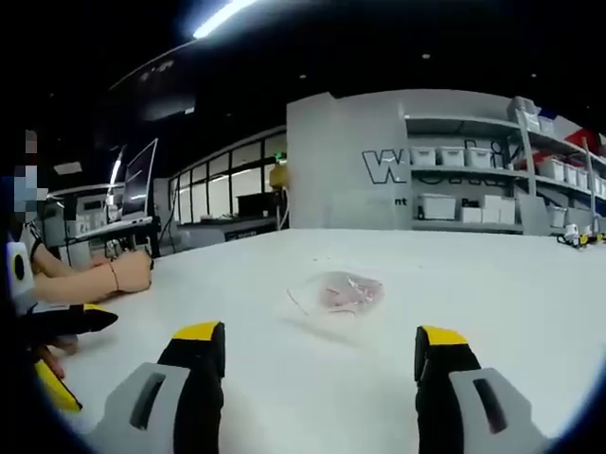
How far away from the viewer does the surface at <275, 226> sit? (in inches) 108.8 inches
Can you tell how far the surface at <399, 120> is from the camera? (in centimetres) 220.6 centimetres
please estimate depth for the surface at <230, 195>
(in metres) 4.176 metres
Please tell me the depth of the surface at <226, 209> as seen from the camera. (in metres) 4.281 metres
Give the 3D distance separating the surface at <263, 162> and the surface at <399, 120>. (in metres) 2.646 metres
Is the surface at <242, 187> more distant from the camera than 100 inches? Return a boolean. true
